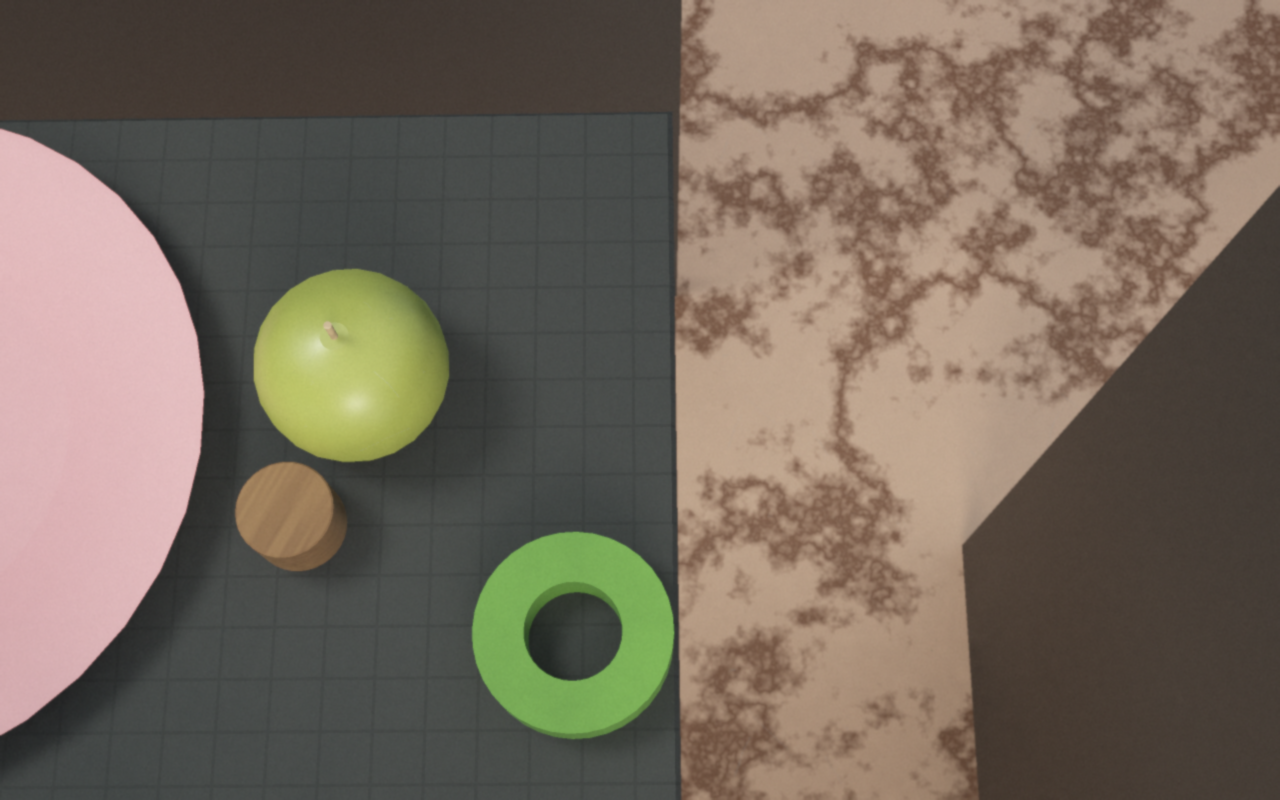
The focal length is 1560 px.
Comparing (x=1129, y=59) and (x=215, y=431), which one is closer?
(x=215, y=431)

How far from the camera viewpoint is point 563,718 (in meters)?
0.494

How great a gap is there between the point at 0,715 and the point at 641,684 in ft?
0.673

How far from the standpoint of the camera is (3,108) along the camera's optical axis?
109.8 cm

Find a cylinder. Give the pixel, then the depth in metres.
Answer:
[291, 516], 0.509 metres

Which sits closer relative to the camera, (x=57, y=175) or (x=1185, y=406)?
(x=57, y=175)

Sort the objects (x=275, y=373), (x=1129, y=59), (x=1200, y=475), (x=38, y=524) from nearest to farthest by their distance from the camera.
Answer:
1. (x=275, y=373)
2. (x=38, y=524)
3. (x=1200, y=475)
4. (x=1129, y=59)

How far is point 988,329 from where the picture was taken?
4.739 ft

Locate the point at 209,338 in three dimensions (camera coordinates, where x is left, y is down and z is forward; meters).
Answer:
(0.153, -0.022, 0.553)

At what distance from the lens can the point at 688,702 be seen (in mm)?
1349

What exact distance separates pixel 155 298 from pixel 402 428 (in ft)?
0.355

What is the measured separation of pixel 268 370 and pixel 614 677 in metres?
0.147

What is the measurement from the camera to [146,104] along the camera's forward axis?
3.589 feet

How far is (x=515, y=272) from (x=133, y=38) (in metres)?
0.563

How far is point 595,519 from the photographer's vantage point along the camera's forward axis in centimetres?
53.2

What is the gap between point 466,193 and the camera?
0.568 m

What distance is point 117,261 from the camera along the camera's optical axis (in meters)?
0.547

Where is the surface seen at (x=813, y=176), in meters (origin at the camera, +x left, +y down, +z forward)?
(-0.166, -0.214, 1.493)
